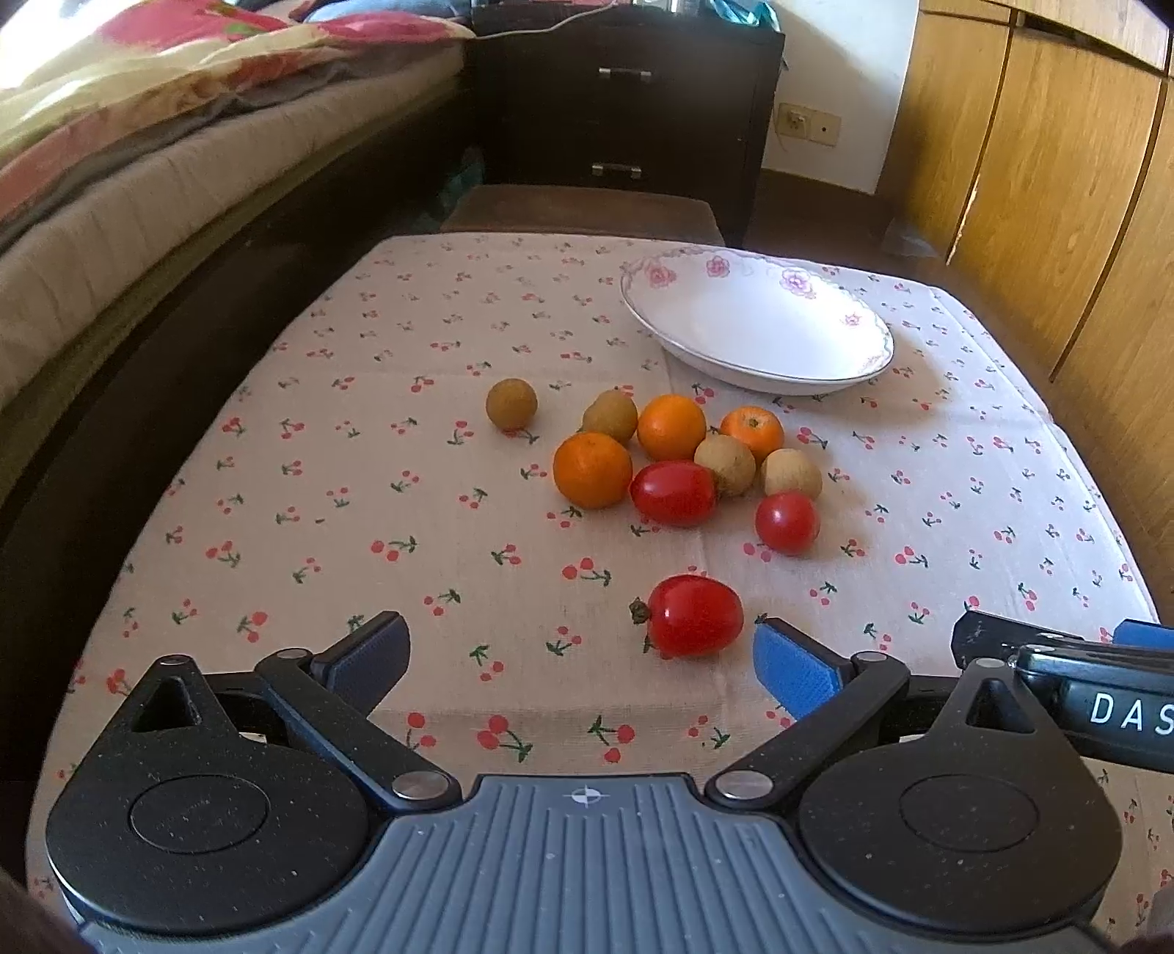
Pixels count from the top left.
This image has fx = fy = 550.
[request] How wide is the orange seen at (593, 465) from the gripper's point of view? Give it in centimetres. Just the number.
[reply] 3
[request] Would the oval tomato seen at (670, 492) make it through a 9cm-wide passage?
[reply] Yes
[request] Give me the depth of the oval tomato seen at (670, 492). Give it in centimetres. Just the number.
[reply] 23
[request] depth from camera for the dark dresser
Give it in centimetres. Just the number.
[reply] 81
[request] camera to the orange seen at (593, 465) distance pls
Give it in centimetres. Just the number.
[reply] 23
[request] the depth at the cherry-print cloth? Give it in centimetres. Just the number.
[reply] 24
